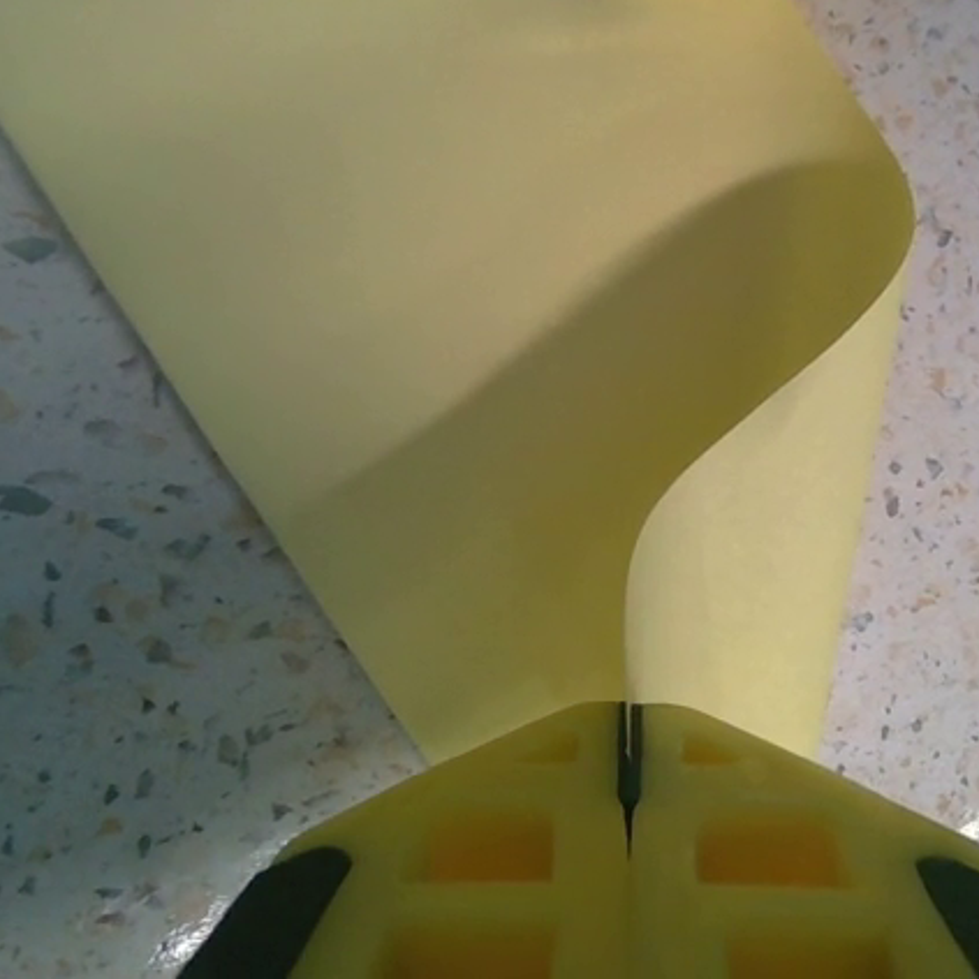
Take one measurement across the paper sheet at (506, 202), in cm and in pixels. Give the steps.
True size ≈ 9.6 cm
Endpoints: (195, 413), (792, 11)
Size in pixels = √((792 − 195)² + (413 − 11)²) = 720 px
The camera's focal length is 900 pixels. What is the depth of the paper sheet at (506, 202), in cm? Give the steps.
Depth = focal length × true size ÷ size in pixels = 900 × 9.6 ÷ 720 = 12.0 cm
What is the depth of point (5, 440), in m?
0.094
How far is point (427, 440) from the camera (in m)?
0.112
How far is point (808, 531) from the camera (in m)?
0.133
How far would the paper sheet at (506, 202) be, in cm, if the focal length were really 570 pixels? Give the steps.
Depth = focal length × true size ÷ size in pixels = 570 × 9.6 ÷ 720 = 7.6 cm
